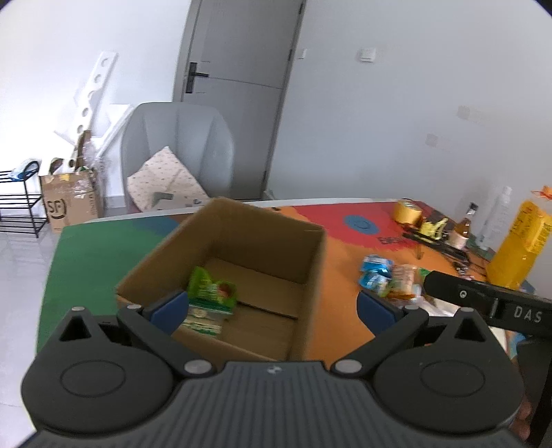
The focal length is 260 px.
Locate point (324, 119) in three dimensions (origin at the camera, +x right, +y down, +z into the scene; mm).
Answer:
(330, -723, 1537)

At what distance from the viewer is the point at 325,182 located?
5.254ft

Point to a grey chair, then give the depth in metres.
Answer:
(179, 152), 0.995 metres

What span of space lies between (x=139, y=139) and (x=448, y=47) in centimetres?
137.4

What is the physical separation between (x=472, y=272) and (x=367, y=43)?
1316 millimetres

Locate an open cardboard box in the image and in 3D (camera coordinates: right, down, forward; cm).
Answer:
[242, 248], at (-4.5, 2.6, 36.3)

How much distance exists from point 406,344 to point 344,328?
0.27 meters

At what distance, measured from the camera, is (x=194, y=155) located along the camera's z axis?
1.02 m

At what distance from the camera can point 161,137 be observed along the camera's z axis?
0.93 meters

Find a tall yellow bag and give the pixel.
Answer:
(521,248)

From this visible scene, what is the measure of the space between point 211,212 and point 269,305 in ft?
0.47

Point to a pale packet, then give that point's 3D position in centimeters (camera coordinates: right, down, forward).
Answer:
[204,319], at (-7.2, 9.2, 25.0)

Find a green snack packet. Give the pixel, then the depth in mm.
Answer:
(210, 293), 287 mm

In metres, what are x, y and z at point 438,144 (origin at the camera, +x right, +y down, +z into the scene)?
(0.707, -0.371, 0.892)

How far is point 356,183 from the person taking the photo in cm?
136.5

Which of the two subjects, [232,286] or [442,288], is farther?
[232,286]

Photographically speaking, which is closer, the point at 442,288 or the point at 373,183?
the point at 442,288

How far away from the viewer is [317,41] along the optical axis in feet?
4.79

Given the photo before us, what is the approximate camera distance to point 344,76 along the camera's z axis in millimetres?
1311

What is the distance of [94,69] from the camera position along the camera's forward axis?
3.666ft

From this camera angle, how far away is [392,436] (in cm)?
3.4

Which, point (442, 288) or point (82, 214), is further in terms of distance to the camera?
point (82, 214)
